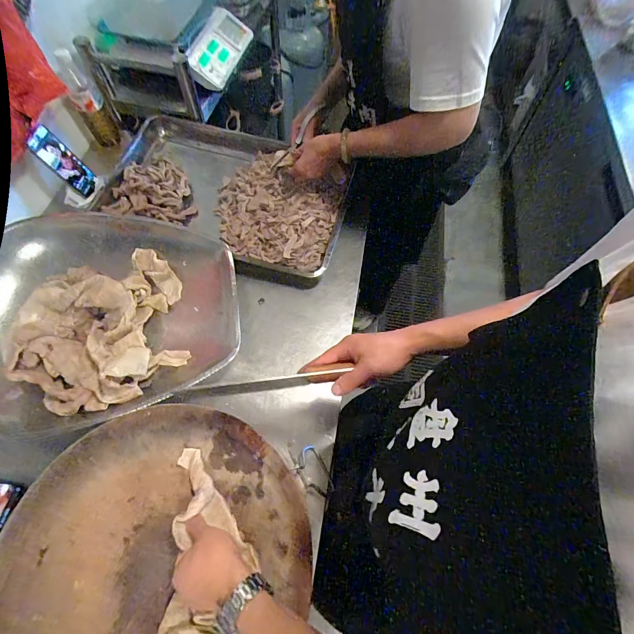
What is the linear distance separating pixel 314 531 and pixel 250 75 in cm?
125.2

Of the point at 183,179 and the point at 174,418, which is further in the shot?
the point at 183,179

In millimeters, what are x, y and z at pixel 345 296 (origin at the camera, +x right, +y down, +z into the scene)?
(60, -43, 722)

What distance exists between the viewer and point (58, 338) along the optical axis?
1.989 feet

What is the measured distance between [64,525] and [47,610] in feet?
0.296

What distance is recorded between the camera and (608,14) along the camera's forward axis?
43.00 inches

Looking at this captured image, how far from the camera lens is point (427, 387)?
331mm

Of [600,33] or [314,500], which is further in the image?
[600,33]

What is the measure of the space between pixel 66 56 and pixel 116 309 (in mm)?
534

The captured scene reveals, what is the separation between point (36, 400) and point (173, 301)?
0.906 ft

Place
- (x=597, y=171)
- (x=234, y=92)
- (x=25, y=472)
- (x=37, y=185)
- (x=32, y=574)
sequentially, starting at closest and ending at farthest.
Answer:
1. (x=32, y=574)
2. (x=25, y=472)
3. (x=37, y=185)
4. (x=234, y=92)
5. (x=597, y=171)

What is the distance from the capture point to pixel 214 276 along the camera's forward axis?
27.47 inches

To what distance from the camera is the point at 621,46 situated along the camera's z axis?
3.553ft

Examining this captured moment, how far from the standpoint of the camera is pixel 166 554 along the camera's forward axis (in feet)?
1.500

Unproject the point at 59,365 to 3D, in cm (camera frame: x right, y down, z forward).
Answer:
(-44.4, 8.4, 59.4)

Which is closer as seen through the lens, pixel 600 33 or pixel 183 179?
pixel 183 179

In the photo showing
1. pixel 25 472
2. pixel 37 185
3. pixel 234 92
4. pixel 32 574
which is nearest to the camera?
pixel 32 574

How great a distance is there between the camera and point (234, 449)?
0.516 metres

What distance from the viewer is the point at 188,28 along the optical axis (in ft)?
2.783

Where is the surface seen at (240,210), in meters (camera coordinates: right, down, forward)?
(-0.167, -0.235, 0.756)

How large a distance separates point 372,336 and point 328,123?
574 mm

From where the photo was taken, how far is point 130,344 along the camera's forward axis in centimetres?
59.1

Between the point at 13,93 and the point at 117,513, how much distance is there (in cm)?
75.2
